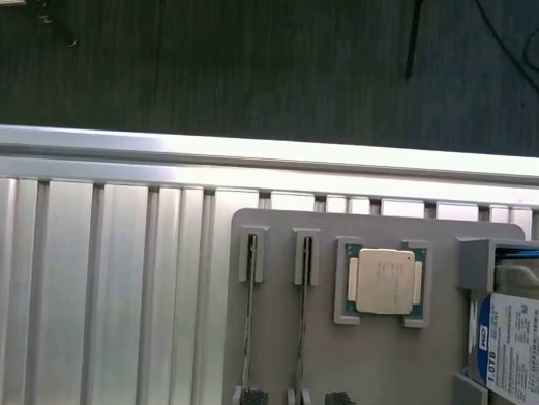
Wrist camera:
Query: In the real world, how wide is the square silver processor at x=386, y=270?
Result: 3.8 centimetres.
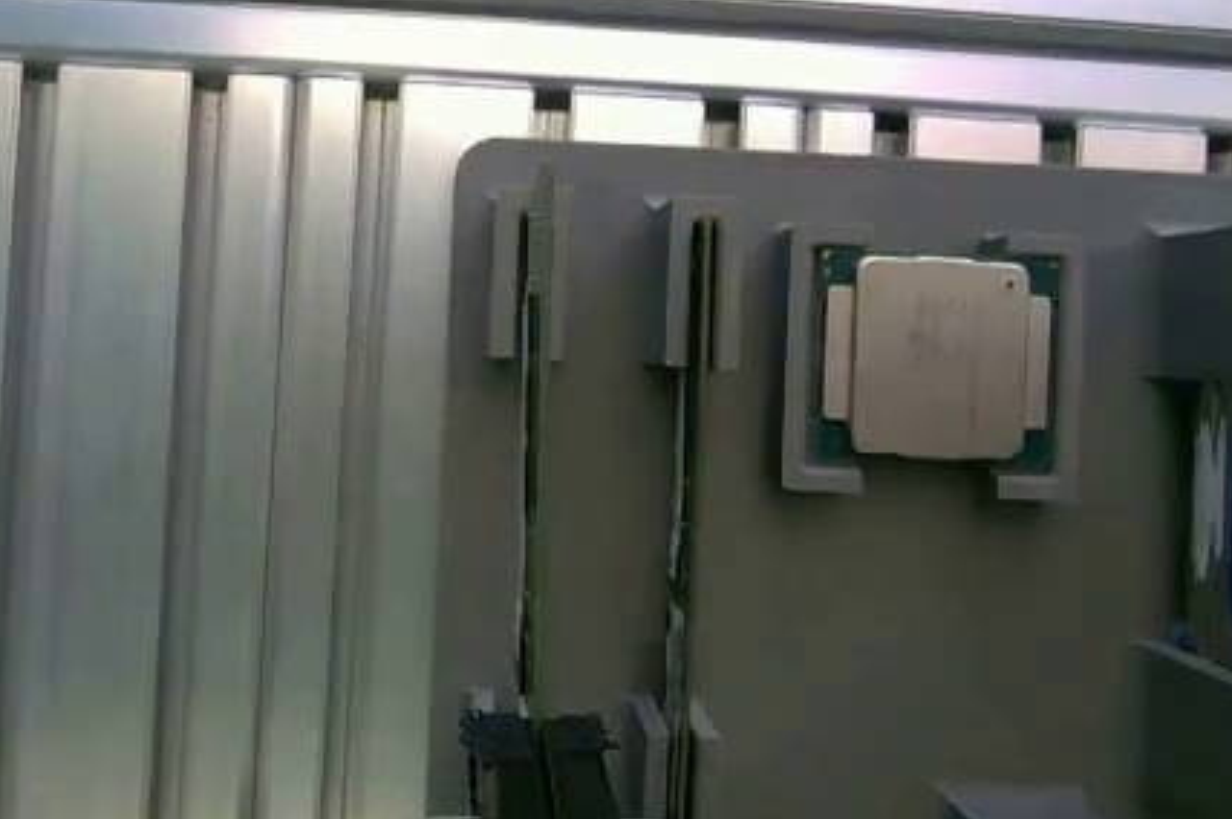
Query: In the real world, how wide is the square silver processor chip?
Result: 4.4 centimetres.
